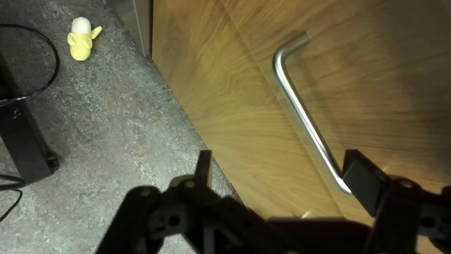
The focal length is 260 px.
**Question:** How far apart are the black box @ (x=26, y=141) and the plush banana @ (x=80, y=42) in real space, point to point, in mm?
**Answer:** 295 mm

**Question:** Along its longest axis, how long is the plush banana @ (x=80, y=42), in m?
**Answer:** 0.115 m

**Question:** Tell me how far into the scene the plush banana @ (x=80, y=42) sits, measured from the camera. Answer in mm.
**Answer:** 719 mm

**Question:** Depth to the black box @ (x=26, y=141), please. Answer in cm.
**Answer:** 65.3 cm

